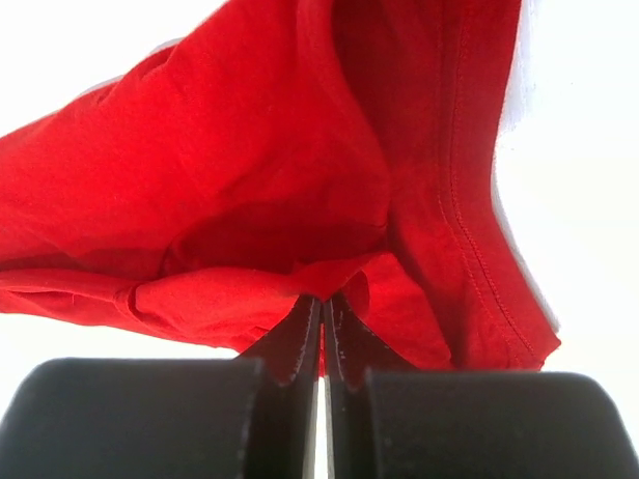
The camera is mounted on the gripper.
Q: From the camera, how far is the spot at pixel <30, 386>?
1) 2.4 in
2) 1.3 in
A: 2
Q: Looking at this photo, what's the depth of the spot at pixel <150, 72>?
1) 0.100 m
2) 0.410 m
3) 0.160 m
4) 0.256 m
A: 3
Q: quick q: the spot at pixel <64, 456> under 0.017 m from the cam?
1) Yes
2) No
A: 2
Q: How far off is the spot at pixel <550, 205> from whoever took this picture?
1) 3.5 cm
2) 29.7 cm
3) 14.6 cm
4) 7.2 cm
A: 3
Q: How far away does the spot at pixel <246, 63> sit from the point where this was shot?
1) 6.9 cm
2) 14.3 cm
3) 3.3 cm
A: 2
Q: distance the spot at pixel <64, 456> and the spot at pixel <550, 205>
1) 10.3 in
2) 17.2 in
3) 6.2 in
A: 3
